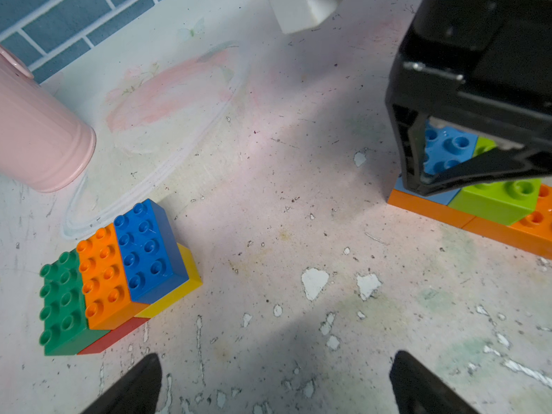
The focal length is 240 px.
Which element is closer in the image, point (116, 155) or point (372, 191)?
point (372, 191)

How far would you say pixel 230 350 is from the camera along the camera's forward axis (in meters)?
0.158

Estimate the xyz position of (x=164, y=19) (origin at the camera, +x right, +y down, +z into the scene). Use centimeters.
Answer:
(-16.1, -25.3, 35.8)

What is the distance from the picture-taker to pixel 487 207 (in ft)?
0.421

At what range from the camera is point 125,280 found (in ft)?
0.506

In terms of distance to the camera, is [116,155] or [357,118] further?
[116,155]

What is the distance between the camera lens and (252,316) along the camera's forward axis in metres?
0.163

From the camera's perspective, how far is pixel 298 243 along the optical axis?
0.176m

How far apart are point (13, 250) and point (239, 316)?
0.268m

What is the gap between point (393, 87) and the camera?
0.067 m

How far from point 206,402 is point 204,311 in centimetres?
5.3

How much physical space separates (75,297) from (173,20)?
0.361m

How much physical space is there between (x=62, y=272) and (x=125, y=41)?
336 mm

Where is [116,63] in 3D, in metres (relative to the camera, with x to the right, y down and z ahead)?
(-0.222, -0.186, 0.342)

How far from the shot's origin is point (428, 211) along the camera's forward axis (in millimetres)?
157

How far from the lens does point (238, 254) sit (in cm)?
18.4

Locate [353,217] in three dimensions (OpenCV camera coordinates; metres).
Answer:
(0.057, 0.008, 0.174)

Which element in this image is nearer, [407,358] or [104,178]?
[407,358]

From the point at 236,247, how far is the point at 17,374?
0.212 meters

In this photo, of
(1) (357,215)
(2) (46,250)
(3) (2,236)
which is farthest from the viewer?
(3) (2,236)

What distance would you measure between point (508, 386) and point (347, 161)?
6.18 inches

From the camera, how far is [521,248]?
141 millimetres

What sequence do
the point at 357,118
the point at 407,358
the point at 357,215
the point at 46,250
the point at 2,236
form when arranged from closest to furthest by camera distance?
the point at 407,358, the point at 357,215, the point at 357,118, the point at 46,250, the point at 2,236
